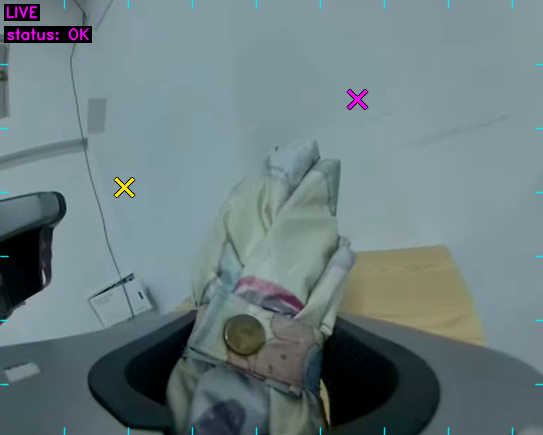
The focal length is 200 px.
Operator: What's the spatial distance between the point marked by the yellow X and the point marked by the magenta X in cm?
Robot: 112.8 cm
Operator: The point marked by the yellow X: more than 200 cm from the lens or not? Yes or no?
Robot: no
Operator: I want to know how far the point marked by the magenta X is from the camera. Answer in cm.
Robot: 37.2 cm
